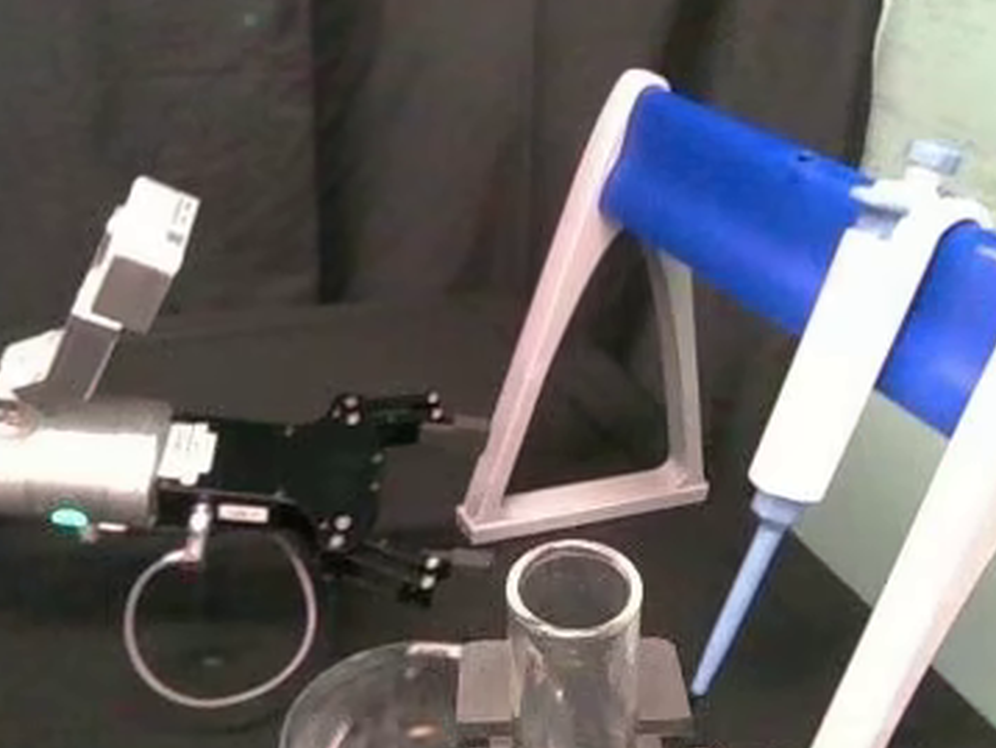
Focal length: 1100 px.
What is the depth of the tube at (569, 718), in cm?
13.9
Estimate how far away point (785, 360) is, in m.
1.080
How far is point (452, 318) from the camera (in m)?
0.945
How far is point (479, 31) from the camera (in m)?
0.898
